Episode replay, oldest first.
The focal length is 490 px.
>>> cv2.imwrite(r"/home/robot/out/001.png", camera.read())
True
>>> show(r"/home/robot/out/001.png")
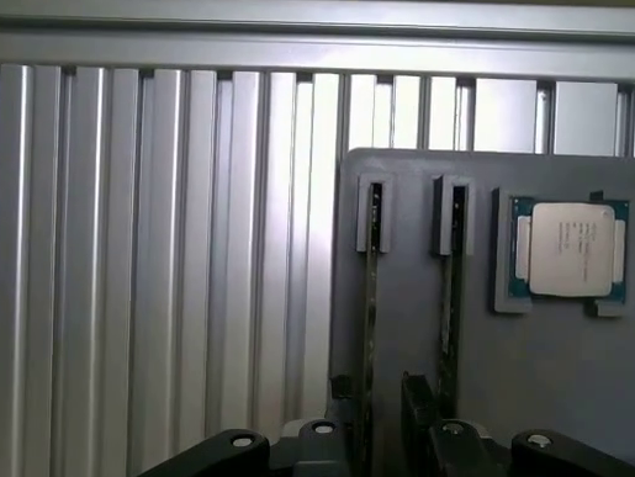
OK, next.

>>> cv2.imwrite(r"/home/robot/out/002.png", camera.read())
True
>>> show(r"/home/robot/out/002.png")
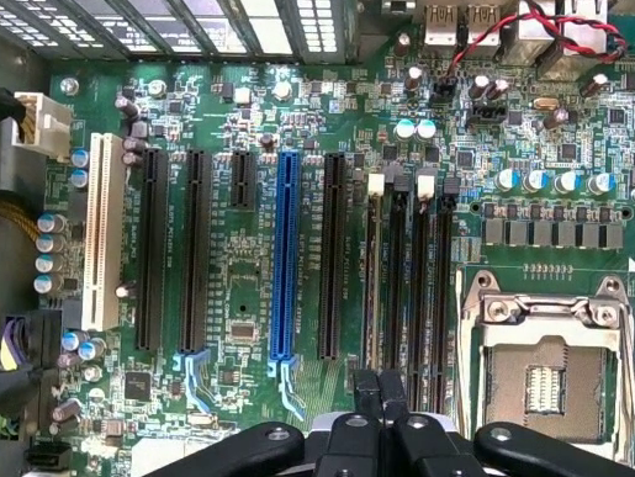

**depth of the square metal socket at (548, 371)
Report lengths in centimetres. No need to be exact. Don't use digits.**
Twenty-one centimetres.

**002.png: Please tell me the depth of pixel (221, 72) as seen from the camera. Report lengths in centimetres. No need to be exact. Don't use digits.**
Twenty-three centimetres.

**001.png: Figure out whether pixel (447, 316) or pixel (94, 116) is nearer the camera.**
Pixel (447, 316).

